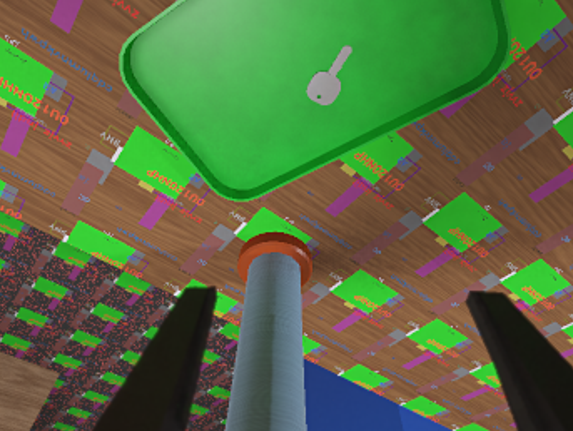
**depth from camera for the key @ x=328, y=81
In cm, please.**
31.7 cm

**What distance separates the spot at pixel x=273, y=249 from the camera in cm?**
42.3 cm

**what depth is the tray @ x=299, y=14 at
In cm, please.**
28.8 cm

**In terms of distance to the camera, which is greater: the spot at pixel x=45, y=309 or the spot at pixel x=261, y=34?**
The spot at pixel x=45, y=309

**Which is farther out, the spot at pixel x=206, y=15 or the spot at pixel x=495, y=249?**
The spot at pixel x=495, y=249

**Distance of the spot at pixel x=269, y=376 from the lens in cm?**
29.6 cm

